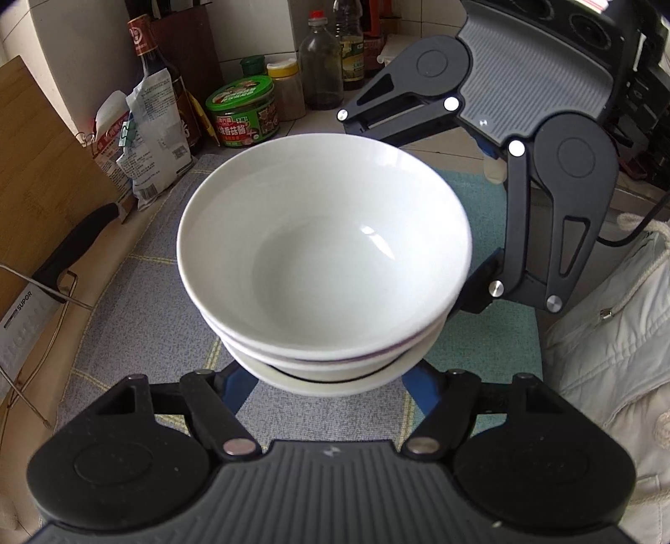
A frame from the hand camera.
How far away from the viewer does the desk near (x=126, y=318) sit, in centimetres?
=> About 26 centimetres.
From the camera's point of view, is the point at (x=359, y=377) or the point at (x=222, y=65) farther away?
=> The point at (x=222, y=65).
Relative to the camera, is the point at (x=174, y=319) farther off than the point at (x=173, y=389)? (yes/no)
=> Yes.
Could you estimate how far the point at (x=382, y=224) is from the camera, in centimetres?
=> About 15 centimetres.
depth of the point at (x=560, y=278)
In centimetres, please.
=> About 10 centimetres.
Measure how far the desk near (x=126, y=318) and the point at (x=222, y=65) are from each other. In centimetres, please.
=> About 45 centimetres.
